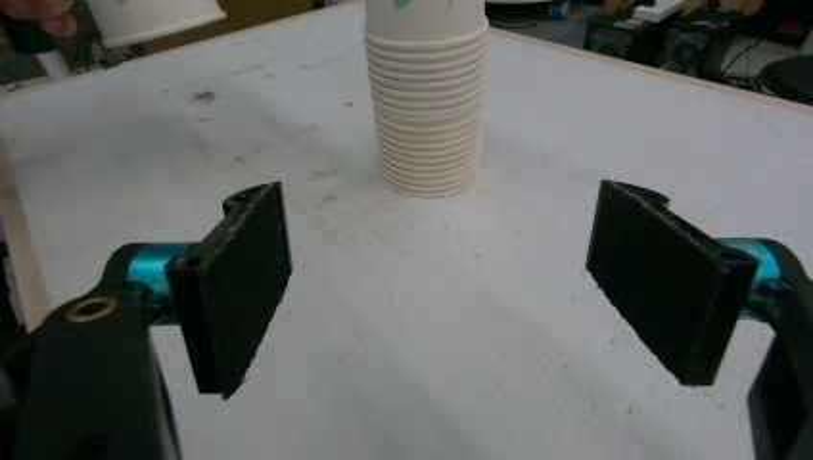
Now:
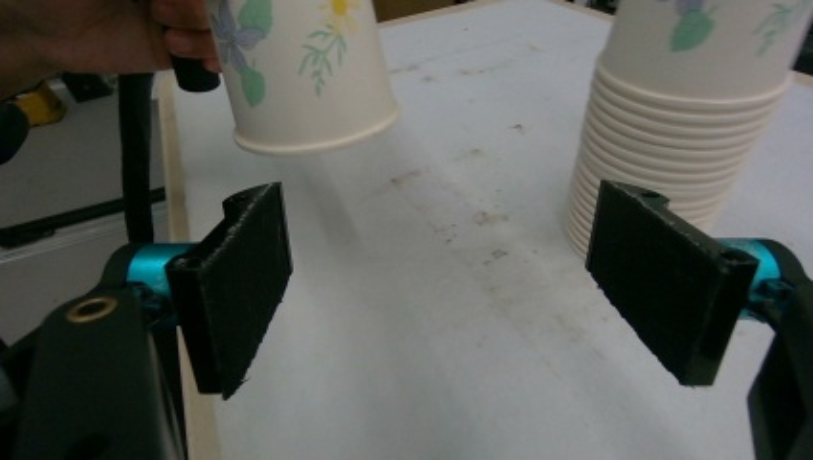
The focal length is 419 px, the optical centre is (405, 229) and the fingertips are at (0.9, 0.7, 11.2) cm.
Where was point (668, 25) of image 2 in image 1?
out of view
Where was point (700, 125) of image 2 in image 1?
[442, 61]
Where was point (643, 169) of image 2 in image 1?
[415, 104]
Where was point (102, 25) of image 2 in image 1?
out of view
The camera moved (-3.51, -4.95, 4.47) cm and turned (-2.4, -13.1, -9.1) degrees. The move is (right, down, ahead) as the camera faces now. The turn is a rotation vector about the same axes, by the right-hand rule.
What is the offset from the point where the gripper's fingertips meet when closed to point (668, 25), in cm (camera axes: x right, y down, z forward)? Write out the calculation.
Same point in image 1: out of view, so can't triangulate
Estimated depth ≈ 14.7 cm
Right of the camera = (x − centre x) × depth ÷ focal length = (668 − 405) × 14.7 ÷ 419 = 9.2 cm
Down from the camera = (y − centre y) × depth ÷ focal length = (25 − 229) × 14.7 ÷ 419 = -7.2 cm
Offset = (right, down, depth) − fingertips = (9.2, -7.2, 14.7) − (0.9, 0.7, 11.2) = (8.3, -7.9, 3.5) cm
Is that point where the fingertips would close? no
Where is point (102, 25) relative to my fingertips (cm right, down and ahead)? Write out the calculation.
Same point in image 1: out of view, so can't triangulate
Estimated depth ≈ 21.5 cm
Right of the camera ≈ -15.8 cm
Down from the camera ≈ -10.6 cm
Offset = (right, down, depth) − fingertips = (-15.8, -10.6, 21.5) − (0.9, 0.7, 11.2) = (-16.7, -11.3, 10.3) cm
Is that point where the fingertips would close? no
